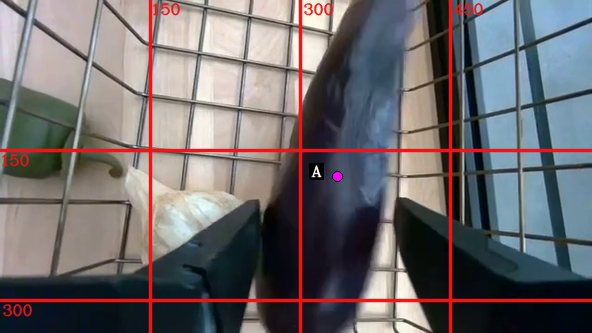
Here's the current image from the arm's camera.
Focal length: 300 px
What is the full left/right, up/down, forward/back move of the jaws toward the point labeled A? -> 2 mm right, then 22 mm up, then 13 mm back
